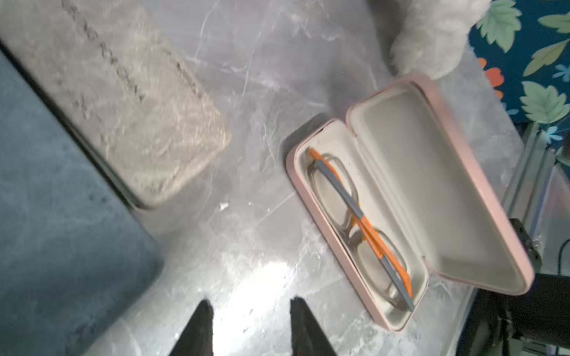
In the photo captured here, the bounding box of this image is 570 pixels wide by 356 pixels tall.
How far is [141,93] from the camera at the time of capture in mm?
125

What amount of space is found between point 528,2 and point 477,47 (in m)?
0.08

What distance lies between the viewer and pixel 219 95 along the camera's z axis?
183mm

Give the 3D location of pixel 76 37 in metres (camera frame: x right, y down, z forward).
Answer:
(-0.104, -0.065, 0.113)

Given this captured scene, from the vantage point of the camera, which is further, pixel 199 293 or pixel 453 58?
pixel 453 58

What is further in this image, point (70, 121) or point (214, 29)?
point (214, 29)

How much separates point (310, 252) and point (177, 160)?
0.12 meters

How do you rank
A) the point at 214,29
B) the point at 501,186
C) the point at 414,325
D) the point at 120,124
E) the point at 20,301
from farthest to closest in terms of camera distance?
the point at 501,186 > the point at 414,325 > the point at 214,29 > the point at 120,124 > the point at 20,301

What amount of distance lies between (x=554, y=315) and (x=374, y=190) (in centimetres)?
19.9

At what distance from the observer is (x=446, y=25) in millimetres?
263

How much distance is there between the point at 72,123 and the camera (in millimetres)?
108

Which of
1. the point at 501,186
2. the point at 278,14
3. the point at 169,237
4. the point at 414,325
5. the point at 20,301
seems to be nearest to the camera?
the point at 20,301

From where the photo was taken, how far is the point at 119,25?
0.12 meters

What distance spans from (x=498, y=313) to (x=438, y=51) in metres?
0.26

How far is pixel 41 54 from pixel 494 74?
0.62m

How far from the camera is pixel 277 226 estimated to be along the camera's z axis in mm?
191

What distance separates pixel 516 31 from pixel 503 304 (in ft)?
1.30

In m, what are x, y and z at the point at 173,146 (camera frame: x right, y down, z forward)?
(-0.060, -0.016, 0.130)

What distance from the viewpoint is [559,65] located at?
0.43m

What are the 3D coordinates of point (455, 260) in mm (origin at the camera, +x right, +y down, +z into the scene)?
(141, 64, 232)

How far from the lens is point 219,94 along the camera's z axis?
18.3 centimetres

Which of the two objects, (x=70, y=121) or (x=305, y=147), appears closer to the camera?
(x=70, y=121)

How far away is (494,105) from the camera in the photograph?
420 mm
